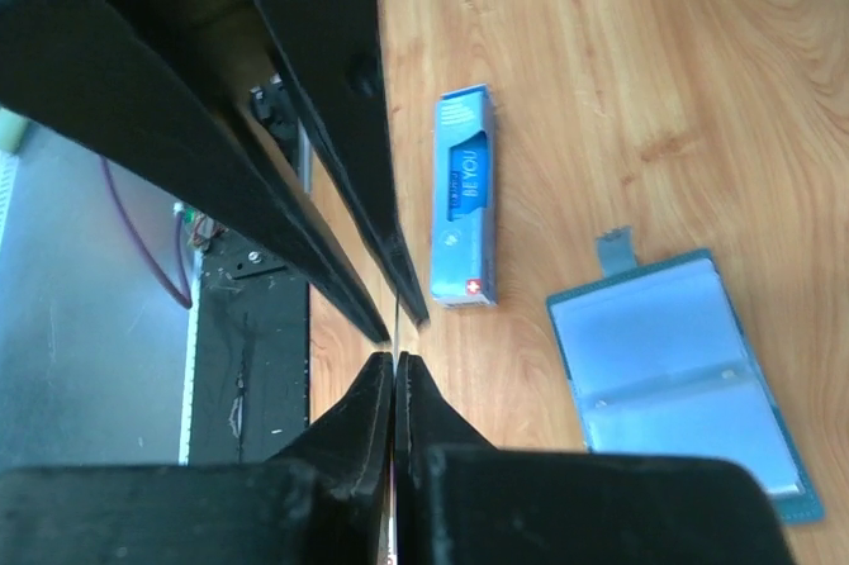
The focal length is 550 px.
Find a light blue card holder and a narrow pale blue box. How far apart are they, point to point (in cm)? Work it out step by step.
Light blue card holder: at (669, 387), depth ≈ 31.4 cm
Narrow pale blue box: at (464, 205), depth ≈ 38.8 cm
Gap in the image plane ≈ 16.1 cm
Depth gap = 38.8 - 31.4 = 7.4 cm
Total distance = √(gap in the image plane² + depth gap²) = √(16.1² + 7.4²) = 17.7 cm
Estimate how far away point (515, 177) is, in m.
0.407
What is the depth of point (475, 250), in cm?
36.9
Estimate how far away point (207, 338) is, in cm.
48.7
